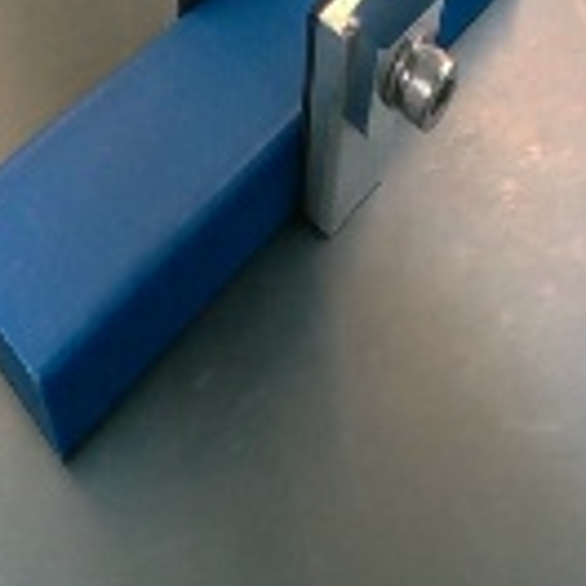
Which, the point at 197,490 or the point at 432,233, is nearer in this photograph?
the point at 197,490

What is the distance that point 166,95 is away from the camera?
0.138 meters

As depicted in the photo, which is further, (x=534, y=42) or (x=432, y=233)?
(x=534, y=42)

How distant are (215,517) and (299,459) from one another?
16 mm

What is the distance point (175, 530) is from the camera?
112 millimetres

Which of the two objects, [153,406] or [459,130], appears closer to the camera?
[153,406]

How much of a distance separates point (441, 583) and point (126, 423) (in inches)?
2.17

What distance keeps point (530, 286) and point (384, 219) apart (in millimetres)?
30

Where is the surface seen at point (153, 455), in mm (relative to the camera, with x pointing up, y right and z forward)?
(-21, -24, 117)

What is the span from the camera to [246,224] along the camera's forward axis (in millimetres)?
137

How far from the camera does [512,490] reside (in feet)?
0.394

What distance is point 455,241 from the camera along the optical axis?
0.465 ft

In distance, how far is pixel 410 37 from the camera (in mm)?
127

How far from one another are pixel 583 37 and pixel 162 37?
0.336 feet

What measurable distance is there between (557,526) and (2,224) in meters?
0.103

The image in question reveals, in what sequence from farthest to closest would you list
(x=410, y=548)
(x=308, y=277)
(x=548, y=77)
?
(x=548, y=77) > (x=308, y=277) > (x=410, y=548)

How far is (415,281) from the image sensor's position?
0.448 ft

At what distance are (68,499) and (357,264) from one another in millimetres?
63

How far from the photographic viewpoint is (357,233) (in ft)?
0.461

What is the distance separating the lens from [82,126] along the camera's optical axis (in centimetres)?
13.2

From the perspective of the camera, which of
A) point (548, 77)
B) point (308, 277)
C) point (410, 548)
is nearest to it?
point (410, 548)

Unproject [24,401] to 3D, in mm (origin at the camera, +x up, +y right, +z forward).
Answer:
(-14, -46, 117)

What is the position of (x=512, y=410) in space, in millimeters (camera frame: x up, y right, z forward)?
(-16, 39, 127)
